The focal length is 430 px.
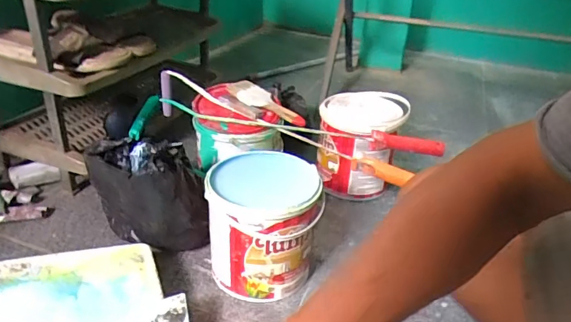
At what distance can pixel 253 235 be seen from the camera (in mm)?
645

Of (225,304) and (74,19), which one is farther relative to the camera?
(74,19)

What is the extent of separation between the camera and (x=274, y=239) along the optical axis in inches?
25.32

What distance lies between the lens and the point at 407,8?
1.706 meters

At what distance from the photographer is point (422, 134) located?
1380mm

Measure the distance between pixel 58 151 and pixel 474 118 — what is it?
1.312m

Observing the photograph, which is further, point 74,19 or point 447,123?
point 447,123

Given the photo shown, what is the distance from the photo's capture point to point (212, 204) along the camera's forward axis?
0.676 meters

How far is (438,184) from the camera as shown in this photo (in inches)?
11.24

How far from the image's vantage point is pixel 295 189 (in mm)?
678

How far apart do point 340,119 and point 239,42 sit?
1.179 meters

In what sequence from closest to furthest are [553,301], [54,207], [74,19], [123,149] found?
[553,301]
[123,149]
[54,207]
[74,19]

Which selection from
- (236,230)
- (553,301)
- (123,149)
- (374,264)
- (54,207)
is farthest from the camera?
(54,207)

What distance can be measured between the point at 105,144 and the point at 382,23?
1155 mm

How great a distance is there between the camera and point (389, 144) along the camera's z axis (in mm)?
832

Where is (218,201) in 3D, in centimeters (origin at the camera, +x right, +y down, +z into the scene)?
(-10.1, 6.2, 65.7)

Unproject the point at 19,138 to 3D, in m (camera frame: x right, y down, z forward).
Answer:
(-0.583, -0.050, 0.953)

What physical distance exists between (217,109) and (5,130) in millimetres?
486

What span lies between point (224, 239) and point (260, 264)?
0.070 meters

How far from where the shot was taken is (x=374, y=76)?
185.5cm

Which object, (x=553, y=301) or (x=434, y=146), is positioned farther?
(x=434, y=146)

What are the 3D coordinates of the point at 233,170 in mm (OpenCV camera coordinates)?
(-84, 16, 709)

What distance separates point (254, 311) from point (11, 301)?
14.42 inches
